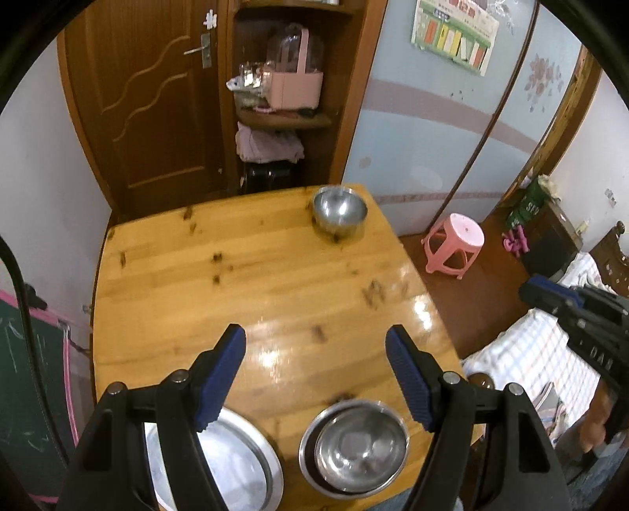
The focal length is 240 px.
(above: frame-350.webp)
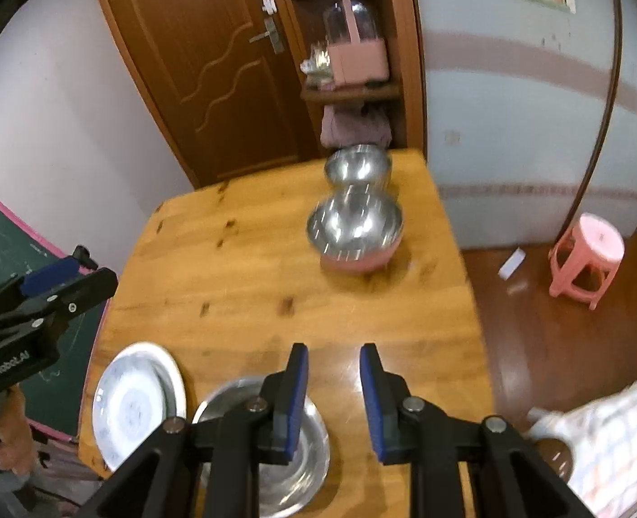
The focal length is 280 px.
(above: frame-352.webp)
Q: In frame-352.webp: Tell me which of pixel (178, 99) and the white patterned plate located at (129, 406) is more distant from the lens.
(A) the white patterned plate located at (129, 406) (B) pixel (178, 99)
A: (B)
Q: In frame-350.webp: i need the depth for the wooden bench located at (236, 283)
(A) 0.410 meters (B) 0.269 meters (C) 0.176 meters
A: (A)
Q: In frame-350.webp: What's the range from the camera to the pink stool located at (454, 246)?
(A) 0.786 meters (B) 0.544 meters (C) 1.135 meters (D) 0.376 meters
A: (C)
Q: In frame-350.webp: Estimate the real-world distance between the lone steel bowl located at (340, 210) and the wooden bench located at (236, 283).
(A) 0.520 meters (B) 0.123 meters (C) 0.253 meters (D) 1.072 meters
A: (C)
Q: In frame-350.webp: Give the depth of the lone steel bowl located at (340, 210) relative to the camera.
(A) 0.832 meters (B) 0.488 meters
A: (B)
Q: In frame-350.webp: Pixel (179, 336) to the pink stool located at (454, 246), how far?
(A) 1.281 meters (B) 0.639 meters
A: (A)
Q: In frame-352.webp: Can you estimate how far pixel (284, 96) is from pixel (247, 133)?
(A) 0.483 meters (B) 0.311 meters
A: (B)
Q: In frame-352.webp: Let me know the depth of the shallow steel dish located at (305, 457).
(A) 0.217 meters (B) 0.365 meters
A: (A)
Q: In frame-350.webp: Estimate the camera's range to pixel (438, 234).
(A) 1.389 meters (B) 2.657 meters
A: (A)
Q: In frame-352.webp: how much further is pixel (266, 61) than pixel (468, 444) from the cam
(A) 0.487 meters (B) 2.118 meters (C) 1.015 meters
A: (C)
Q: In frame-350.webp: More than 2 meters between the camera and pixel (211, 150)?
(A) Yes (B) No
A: (B)
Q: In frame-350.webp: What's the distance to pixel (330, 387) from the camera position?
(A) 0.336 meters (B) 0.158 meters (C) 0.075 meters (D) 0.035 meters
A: (A)
